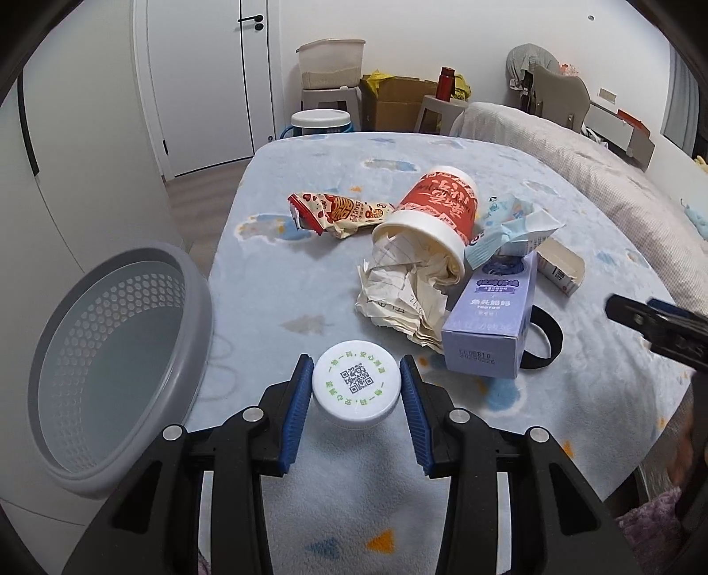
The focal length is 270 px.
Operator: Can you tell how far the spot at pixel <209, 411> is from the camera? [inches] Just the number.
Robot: 5.8
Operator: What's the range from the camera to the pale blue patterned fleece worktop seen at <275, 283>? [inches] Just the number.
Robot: 8.6
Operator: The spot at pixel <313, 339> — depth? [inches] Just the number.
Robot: 7.3
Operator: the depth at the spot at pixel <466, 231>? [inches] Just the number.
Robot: 6.9
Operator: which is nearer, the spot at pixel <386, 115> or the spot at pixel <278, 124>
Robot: spot at pixel <386, 115>
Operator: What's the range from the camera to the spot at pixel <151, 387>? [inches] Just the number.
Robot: 12.5
